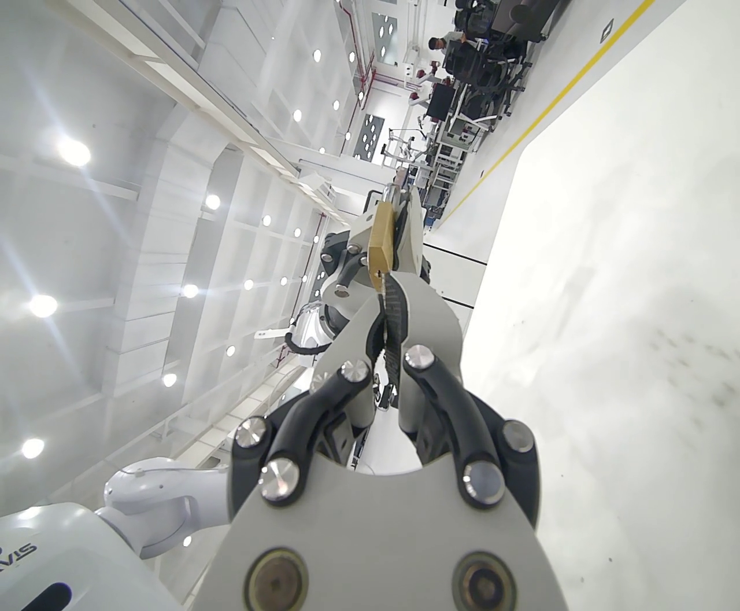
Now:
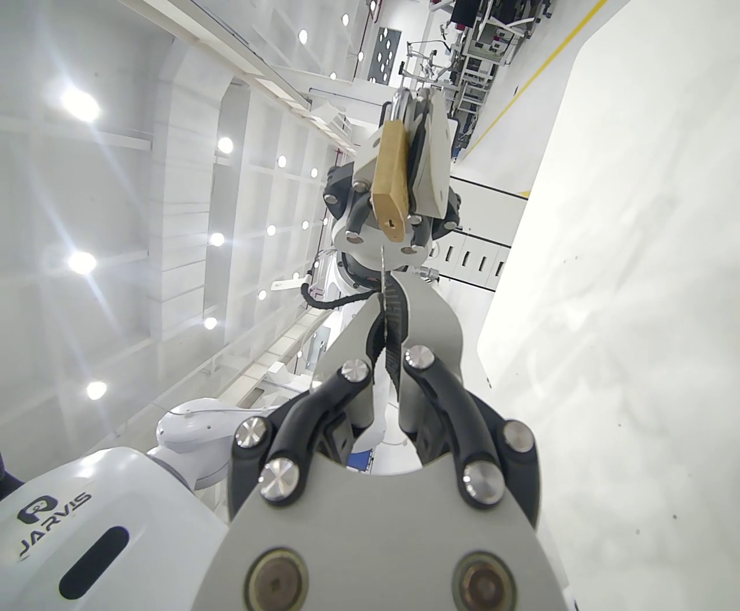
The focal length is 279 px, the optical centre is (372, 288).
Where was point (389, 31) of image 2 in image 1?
[374, 118]
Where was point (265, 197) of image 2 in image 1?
[245, 252]
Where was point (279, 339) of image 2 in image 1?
[243, 401]
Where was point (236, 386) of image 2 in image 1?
[189, 453]
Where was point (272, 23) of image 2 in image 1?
[268, 102]
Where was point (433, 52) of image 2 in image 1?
[411, 138]
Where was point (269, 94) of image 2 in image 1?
[261, 161]
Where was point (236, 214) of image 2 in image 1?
[214, 266]
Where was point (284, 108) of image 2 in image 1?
[274, 174]
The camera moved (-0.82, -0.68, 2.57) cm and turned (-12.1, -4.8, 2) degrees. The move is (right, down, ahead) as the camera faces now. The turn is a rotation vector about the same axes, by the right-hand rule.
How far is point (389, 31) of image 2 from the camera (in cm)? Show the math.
Same point in image 1: (374, 118)
Lens distortion: too large to triangulate
Depth by eye ≈ 534.7 cm
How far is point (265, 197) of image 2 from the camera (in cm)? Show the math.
Same point in image 1: (245, 252)
Lens distortion: small
Without the rotation = (245, 252) rotated by (12.1, 4.8, -2) degrees = (265, 196)
Parallax in y = 196 - 197 = -1 px, too small to triangulate
Depth by eye ≈ 448.3 cm
